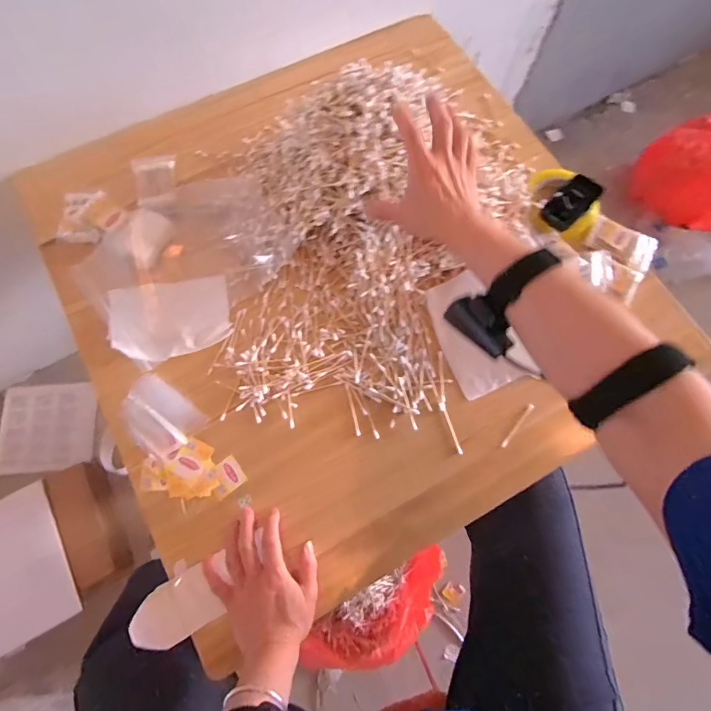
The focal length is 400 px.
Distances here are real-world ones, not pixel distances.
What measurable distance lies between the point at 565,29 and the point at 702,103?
521 mm

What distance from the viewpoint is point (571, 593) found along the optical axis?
1.675 feet

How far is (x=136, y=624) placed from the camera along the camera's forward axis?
48.7 centimetres

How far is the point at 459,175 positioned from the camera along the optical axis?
1.367 ft

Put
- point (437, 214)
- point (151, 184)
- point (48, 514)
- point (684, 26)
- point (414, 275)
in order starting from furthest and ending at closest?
point (684, 26) → point (48, 514) → point (151, 184) → point (414, 275) → point (437, 214)

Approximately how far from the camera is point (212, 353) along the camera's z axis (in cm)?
58.7

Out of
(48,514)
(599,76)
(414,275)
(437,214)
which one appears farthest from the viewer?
(599,76)

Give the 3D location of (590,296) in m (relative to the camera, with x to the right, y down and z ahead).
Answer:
(0.189, -0.047, 0.324)

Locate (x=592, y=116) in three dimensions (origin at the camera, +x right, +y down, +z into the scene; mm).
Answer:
(832, -837, 1416)

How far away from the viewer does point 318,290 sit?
0.602 meters

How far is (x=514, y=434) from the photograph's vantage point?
1.786 feet

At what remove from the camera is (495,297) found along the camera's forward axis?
0.380 metres

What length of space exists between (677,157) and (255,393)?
3.956 feet

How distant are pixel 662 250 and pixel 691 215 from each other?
0.114 meters

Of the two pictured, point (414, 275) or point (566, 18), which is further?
point (566, 18)

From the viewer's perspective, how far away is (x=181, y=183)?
653 mm

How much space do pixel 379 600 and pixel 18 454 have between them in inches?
55.40

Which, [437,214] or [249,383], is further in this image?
[249,383]

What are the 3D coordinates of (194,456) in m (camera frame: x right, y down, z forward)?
(-0.218, 0.136, 0.546)

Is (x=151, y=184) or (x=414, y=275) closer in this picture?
(x=414, y=275)

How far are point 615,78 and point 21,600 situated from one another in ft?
9.073

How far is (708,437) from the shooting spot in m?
0.262

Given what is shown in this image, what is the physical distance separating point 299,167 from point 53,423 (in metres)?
1.334
